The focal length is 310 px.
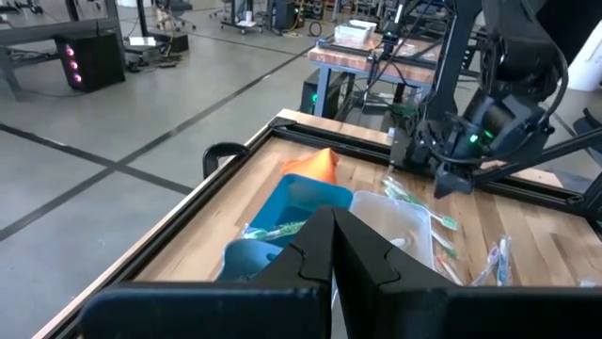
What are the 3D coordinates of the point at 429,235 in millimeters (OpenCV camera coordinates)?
(191, 96, 457)

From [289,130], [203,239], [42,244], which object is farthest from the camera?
[42,244]

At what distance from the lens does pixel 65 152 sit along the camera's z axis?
2095 millimetres

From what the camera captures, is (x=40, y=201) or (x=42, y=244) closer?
(x=42, y=244)

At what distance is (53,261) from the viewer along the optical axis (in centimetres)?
138.3

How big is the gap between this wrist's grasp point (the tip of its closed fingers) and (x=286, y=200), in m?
0.46

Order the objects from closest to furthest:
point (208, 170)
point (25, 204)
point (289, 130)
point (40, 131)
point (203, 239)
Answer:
point (203, 239) < point (208, 170) < point (289, 130) < point (25, 204) < point (40, 131)

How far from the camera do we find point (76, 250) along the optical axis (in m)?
1.45

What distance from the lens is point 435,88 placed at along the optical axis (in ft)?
2.05

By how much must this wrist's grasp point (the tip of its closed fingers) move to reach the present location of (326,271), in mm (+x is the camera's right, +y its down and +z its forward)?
(-5, 2, -47)

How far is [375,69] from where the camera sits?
163.0 cm

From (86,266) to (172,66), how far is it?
10.172 feet

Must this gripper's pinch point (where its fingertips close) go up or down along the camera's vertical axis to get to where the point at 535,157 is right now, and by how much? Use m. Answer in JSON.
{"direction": "up", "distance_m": 0.038}

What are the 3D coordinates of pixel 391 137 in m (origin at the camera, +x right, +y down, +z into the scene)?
(0.246, -0.094, 0.842)

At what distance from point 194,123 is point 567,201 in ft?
8.37

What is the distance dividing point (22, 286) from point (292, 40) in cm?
527.8

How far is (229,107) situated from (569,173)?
3.06 metres

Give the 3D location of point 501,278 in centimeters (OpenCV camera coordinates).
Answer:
(31.4, 16.8, 47.6)

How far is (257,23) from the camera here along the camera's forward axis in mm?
5762

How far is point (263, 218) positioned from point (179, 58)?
4.29 metres

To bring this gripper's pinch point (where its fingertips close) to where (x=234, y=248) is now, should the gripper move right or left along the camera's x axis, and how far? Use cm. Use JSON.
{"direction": "left", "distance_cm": 9.7}

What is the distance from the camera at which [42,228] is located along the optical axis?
153.0 cm

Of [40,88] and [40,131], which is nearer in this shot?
[40,131]

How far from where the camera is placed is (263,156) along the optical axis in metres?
0.71

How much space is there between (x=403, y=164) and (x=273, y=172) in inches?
11.87

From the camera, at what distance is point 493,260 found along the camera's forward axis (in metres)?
0.50

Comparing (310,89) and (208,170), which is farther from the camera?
(310,89)
